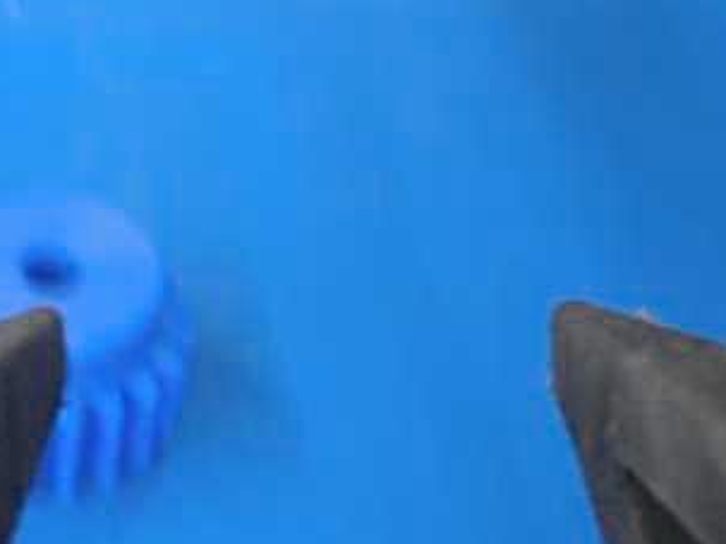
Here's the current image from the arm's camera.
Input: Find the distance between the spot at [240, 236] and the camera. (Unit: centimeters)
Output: Estimated at 41.7 centimeters.
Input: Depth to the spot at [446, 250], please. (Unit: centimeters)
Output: About 42.7 centimeters.
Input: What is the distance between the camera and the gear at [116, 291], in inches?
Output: Roughly 13.3 inches.
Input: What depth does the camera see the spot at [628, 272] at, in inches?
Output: 17.0 inches from the camera.
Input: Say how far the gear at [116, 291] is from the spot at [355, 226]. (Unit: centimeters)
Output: Best guess: 10.5 centimeters.
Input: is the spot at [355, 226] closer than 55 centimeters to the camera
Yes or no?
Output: Yes
